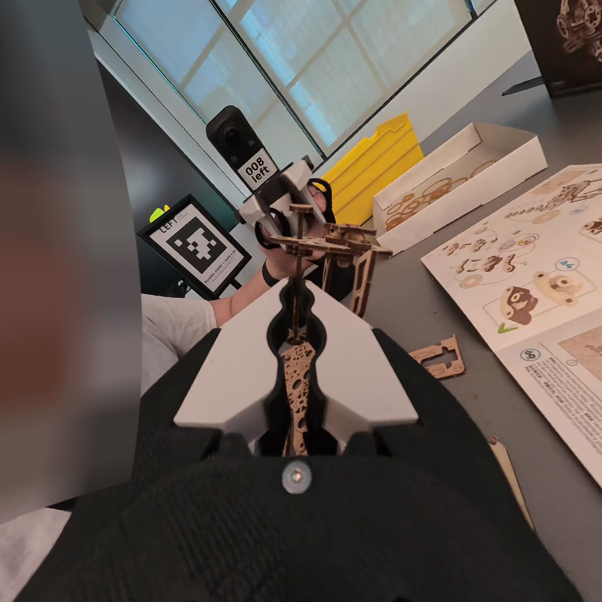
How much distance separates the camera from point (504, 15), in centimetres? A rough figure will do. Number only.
201
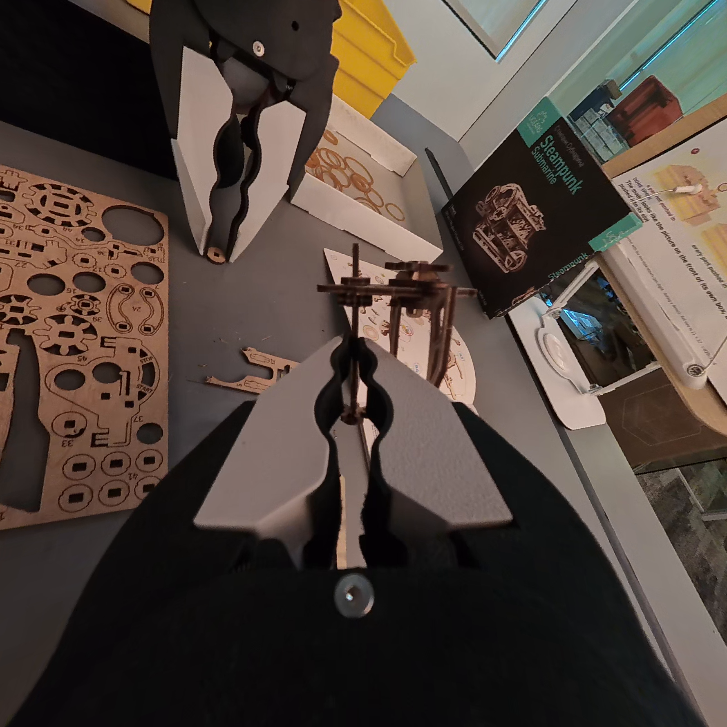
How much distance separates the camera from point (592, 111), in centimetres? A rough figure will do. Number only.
285
